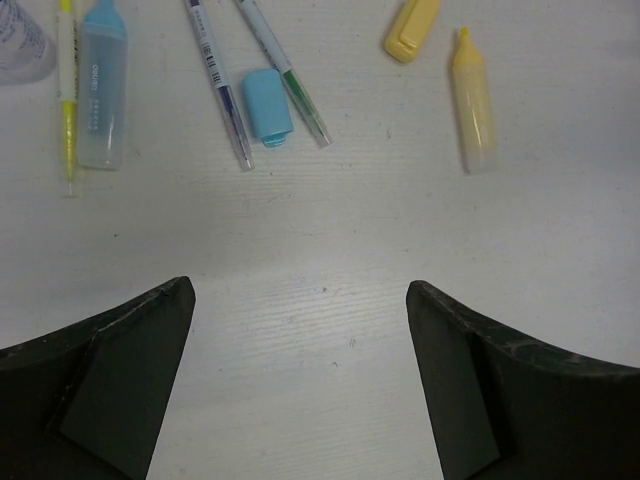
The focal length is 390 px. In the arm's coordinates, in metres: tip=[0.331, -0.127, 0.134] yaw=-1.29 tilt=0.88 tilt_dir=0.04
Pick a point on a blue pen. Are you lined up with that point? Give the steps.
Blue pen: at (225, 104)
Spot straight below the gripper: (257, 263)
Offset right in the picture ≈ -0.021 m
Offset up in the picture ≈ 0.100 m
Picture right, in the arm's axes = (cos(yaw), sin(yaw)) = (cos(-1.29), sin(-1.29)) = (0.277, -0.961)
Picture up, in the arm's axes = (-sin(yaw), cos(yaw)) = (0.961, 0.277)
Move = offset right * picture right + offset up * picture up = -0.021 * (0.277, -0.961) + 0.100 * (0.961, 0.277) = (0.090, 0.048) m
Target = tip + move = (0.331, -0.127) + (0.090, 0.048) = (0.421, -0.079) m
Distance to move = sqrt(0.090^2 + 0.048^2) = 0.102 m
Lined up (within 0.02 m)? 0.102 >= 0.02, so no
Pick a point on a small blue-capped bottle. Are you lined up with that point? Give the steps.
Small blue-capped bottle: at (103, 35)
Spot straight below the gripper: (257, 263)
Offset right in the picture ≈ -0.089 m
Offset up in the picture ≈ 0.131 m
Picture right, in the arm's axes = (cos(yaw), sin(yaw)) = (cos(-1.29), sin(-1.29)) = (0.277, -0.961)
Picture up, in the arm's axes = (-sin(yaw), cos(yaw)) = (0.961, 0.277)
Move = offset right * picture right + offset up * picture up = -0.089 * (0.277, -0.961) + 0.131 * (0.961, 0.277) = (0.101, 0.122) m
Target = tip + move = (0.331, -0.127) + (0.101, 0.122) = (0.432, -0.005) m
Distance to move = sqrt(0.101^2 + 0.122^2) = 0.158 m
Lined up (within 0.02 m)? 0.158 >= 0.02, so no
